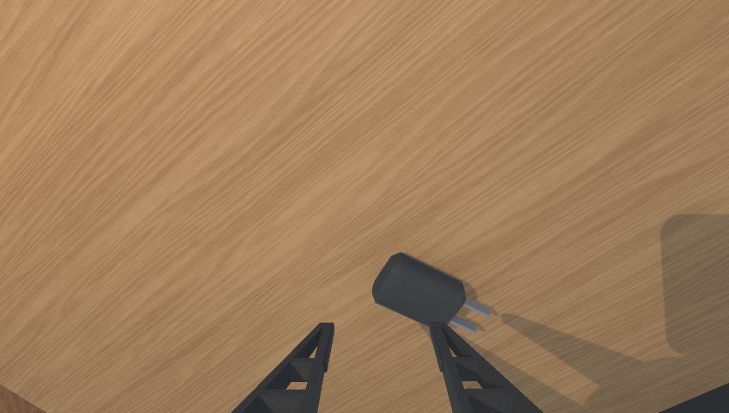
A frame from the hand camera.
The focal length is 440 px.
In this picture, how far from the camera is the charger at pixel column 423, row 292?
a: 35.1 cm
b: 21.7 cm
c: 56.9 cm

b: 21.7 cm

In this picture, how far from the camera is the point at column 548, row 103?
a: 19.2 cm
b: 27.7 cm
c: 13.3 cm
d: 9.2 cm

a: 19.2 cm

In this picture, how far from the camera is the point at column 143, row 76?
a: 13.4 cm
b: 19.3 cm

b: 19.3 cm

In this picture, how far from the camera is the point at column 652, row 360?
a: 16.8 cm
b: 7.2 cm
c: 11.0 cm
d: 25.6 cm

d: 25.6 cm

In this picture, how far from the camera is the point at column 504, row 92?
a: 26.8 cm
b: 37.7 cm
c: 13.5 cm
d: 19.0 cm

d: 19.0 cm

